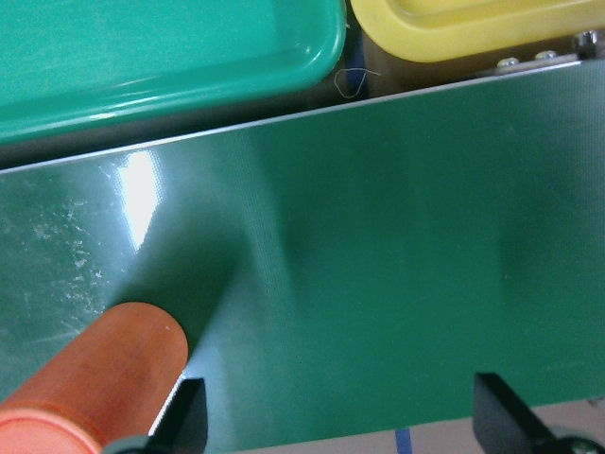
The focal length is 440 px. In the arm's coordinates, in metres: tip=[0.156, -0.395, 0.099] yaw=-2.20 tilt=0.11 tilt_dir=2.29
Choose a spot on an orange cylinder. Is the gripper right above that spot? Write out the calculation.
Orange cylinder: pixel (101, 392)
Spot straight below the gripper: (333, 341)
Gap right in the picture ≈ -0.075 m
Gap up in the picture ≈ 0.012 m (measured in the arm's xy plane; from this camera angle, the point appears below the landing spot)
Picture right, in the arm's axes = (cos(yaw), sin(yaw)) = (cos(-2.20), sin(-2.20)) = (-0.589, -0.808)
Picture up, in the arm's axes = (-sin(yaw), cos(yaw)) = (0.808, -0.589)
Move = gap right × picture right + gap up × picture up = -0.075 × (-0.589, -0.808) + 0.012 × (0.808, -0.589) = (0.054, 0.054) m
Target = tip + move = (0.156, -0.395) + (0.054, 0.054) = (0.210, -0.341) m
Distance to move = √(0.054² + 0.054²) = 0.076 m
Lined up (within 0.02 m)? 0.076 ≥ 0.02, so no
